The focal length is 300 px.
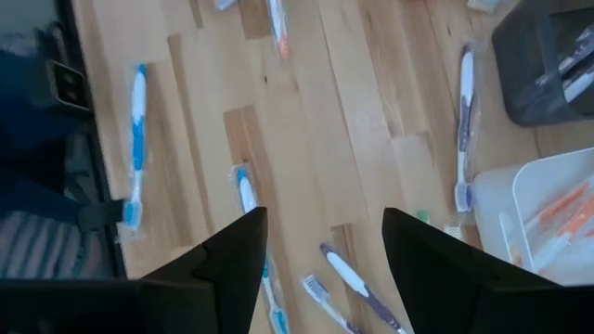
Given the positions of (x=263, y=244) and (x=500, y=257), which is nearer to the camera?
(x=263, y=244)

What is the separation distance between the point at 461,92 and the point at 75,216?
45.0cm

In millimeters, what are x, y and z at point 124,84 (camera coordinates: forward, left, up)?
(339, 196, 95)

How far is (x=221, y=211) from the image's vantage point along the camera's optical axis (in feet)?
1.09

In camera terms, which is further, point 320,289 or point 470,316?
point 320,289

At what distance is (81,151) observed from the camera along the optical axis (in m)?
0.34

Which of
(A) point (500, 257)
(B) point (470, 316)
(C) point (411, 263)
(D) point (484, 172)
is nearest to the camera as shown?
(B) point (470, 316)

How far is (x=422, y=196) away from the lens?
0.33 meters

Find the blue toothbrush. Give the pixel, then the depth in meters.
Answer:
[247,196], 0.326 meters

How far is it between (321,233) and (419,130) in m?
0.16

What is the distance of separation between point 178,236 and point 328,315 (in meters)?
0.19

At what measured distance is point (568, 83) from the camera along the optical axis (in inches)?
11.09

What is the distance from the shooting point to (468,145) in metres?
0.33

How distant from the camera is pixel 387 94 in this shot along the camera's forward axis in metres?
0.34

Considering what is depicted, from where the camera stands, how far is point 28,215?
33.5cm

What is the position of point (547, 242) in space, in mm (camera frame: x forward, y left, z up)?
(291, -244, -73)

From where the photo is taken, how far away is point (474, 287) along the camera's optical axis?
0.06m

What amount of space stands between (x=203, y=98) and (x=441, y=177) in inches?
10.99
